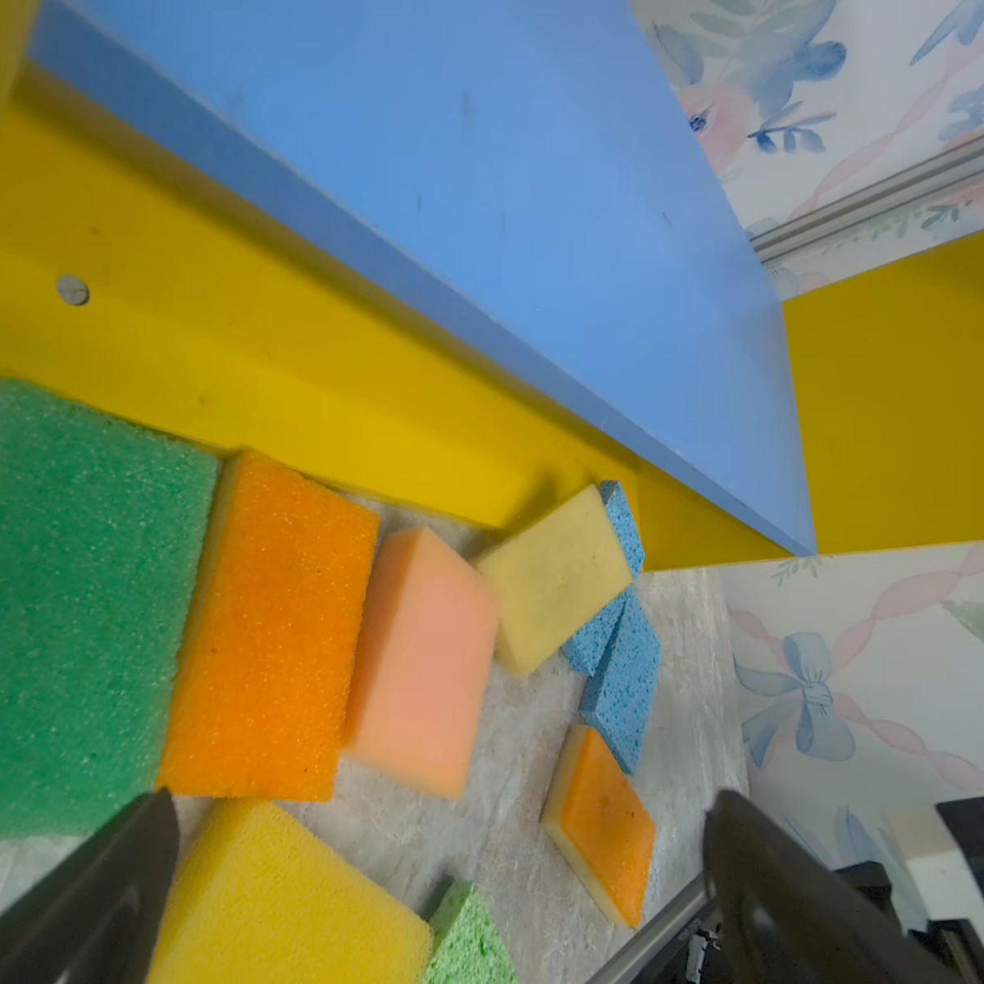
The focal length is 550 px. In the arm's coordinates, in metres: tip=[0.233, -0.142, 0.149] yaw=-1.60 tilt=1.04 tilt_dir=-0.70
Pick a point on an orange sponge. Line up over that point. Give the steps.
Orange sponge: pixel (290, 541)
Where the gripper would land: (151, 755)
Error right in the image: about 0.043 m
Error up in the image: about 0.070 m
Image right, in the arm's axes = (cos(yaw), sin(yaw)) = (cos(-1.60), sin(-1.60)) = (-0.029, -1.000)
Image up, in the arm's axes = (-sin(yaw), cos(yaw)) = (1.000, -0.029)
Move = error right * image right + error up * image up = 0.043 * (-0.029, -1.000) + 0.070 * (1.000, -0.029) = (0.069, -0.045) m
Target = tip + move = (0.233, -0.142) + (0.069, -0.045) = (0.302, -0.187) m
Length of the move = sqrt(0.069^2 + (-0.045)^2) = 0.082 m
Lined up before the move (within 0.02 m)? 0.082 >= 0.02, so no
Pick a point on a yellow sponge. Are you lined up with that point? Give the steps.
Yellow sponge: pixel (274, 913)
Where the gripper would land: (151, 755)
Error right in the image: about 0.047 m
Error up in the image: about -0.053 m
Image right, in the arm's axes = (cos(yaw), sin(yaw)) = (cos(-1.60), sin(-1.60)) = (-0.029, -1.000)
Image up, in the arm's axes = (-sin(yaw), cos(yaw)) = (1.000, -0.029)
Move = error right * image right + error up * image up = 0.047 * (-0.029, -1.000) + (-0.053) * (1.000, -0.029) = (-0.054, -0.045) m
Target = tip + move = (0.233, -0.142) + (-0.054, -0.045) = (0.179, -0.187) m
Length of the move = sqrt((-0.054)^2 + (-0.045)^2) = 0.070 m
Lined up (within 0.02 m)? 0.070 >= 0.02, so no
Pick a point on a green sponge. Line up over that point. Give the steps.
Green sponge: pixel (22, 719)
Where the gripper would land: (151, 755)
Error right in the image: about -0.036 m
Error up in the image: about 0.012 m
Image right, in the arm's axes = (cos(yaw), sin(yaw)) = (cos(-1.60), sin(-1.60)) = (-0.029, -1.000)
Image up, in the arm's axes = (-sin(yaw), cos(yaw)) = (1.000, -0.029)
Move = error right * image right + error up * image up = -0.036 * (-0.029, -1.000) + 0.012 * (1.000, -0.029) = (0.013, 0.036) m
Target = tip + move = (0.233, -0.142) + (0.013, 0.036) = (0.246, -0.106) m
Length of the move = sqrt(0.013^2 + 0.036^2) = 0.038 m
Lined up before the move (within 0.02 m)? 0.038 >= 0.02, so no
